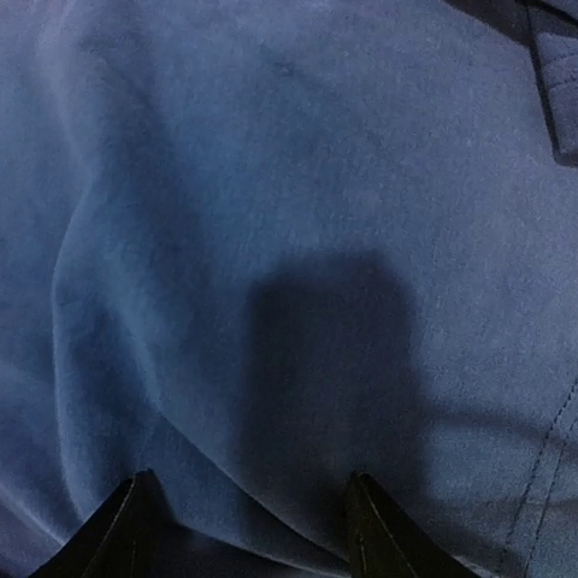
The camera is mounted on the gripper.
To center the navy garment located at (257, 252) on the gripper's axis, what sideways and vertical motion is required, in cm?
Answer:
0.2 cm to the right / 5.5 cm up
